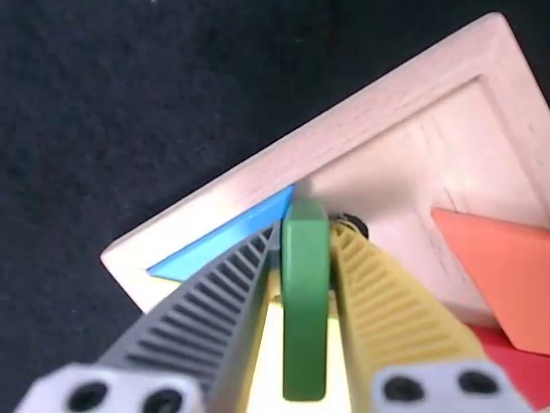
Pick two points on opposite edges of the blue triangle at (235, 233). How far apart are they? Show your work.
Physical span ≈ 4.2 cm
Edge pixels: (161, 277), (292, 200)
Apparent span = √((292 - 161)² + (277 - 200)²) = 152 px
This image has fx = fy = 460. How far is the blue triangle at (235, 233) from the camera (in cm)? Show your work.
Distance = focal length · physical span / apparent span = 460 · 4.2 / 152 = 12.7 cm
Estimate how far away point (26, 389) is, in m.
0.143
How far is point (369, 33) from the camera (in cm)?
10.4
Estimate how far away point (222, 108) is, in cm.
11.2
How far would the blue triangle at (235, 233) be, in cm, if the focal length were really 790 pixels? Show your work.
Distance = focal length · physical span / apparent span = 790 · 4.2 / 152 = 21.8 cm
